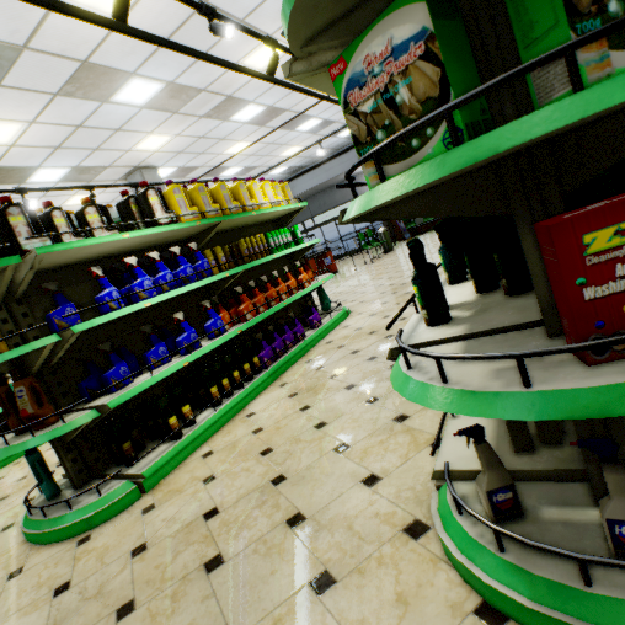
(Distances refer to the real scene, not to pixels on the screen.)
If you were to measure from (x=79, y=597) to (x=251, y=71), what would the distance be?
4070mm

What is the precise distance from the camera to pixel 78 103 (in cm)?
663

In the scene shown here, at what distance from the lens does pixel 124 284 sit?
3445 millimetres

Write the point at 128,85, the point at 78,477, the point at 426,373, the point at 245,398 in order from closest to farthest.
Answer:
the point at 426,373, the point at 78,477, the point at 245,398, the point at 128,85

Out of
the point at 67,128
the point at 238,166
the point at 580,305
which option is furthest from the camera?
the point at 238,166

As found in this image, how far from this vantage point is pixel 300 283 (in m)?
5.49

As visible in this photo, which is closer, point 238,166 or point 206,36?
point 206,36

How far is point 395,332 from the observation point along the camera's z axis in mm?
4592

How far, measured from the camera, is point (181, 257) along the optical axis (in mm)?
3815

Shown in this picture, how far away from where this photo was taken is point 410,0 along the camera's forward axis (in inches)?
37.3

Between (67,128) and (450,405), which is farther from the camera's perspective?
(67,128)

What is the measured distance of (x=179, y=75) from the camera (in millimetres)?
7085

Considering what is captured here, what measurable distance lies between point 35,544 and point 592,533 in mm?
3341

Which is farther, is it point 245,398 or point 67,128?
point 67,128

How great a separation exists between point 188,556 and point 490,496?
1.54 meters

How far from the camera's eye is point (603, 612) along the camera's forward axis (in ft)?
3.44

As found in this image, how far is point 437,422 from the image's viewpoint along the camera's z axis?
2.43 metres

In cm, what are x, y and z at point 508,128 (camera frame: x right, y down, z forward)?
(40, -38, 85)

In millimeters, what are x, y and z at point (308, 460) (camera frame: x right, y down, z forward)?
(-35, 952, 2512)

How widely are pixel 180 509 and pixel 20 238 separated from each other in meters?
2.22

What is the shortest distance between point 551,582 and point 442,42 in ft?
4.75

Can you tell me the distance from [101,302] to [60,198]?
9700 mm

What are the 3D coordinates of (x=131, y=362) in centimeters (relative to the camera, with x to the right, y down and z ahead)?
(-161, 44, 337)
